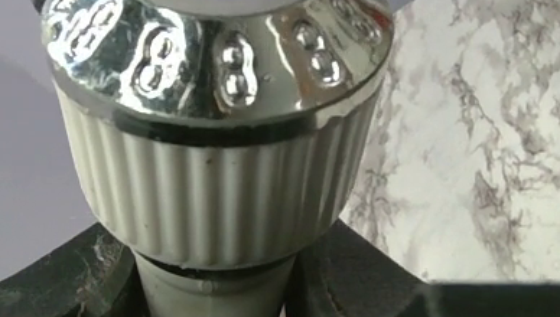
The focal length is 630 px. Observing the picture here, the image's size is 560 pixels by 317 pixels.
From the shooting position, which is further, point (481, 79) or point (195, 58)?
point (481, 79)

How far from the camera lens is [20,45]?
892 mm

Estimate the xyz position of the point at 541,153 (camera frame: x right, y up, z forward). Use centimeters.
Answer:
(21.1, 0.5, 51.1)

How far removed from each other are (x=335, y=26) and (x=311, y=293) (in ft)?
0.123

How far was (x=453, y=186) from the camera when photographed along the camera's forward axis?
561 mm

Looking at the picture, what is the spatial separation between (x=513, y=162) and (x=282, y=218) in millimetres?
498

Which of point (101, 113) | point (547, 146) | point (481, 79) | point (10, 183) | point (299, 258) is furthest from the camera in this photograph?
point (10, 183)

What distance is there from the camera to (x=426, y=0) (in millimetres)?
742

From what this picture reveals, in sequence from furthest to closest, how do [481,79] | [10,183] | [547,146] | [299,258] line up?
[10,183] → [481,79] → [547,146] → [299,258]

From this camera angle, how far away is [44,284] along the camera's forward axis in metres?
0.081

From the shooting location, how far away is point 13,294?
0.076 meters

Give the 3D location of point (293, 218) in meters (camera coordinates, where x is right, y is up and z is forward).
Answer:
(0.001, -0.006, 0.070)

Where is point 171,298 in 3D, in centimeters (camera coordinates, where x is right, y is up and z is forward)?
(-1.5, -1.9, 8.5)

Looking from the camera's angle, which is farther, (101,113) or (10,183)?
(10,183)

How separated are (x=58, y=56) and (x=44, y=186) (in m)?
0.863

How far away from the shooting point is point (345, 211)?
0.654m

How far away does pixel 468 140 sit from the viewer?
577mm

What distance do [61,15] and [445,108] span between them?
1.932 feet

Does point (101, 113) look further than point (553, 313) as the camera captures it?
Yes

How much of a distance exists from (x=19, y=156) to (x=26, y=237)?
0.386 feet

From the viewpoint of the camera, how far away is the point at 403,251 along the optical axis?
56.7cm

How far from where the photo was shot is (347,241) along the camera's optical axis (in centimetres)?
10.0

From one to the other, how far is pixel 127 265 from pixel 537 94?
52.0cm
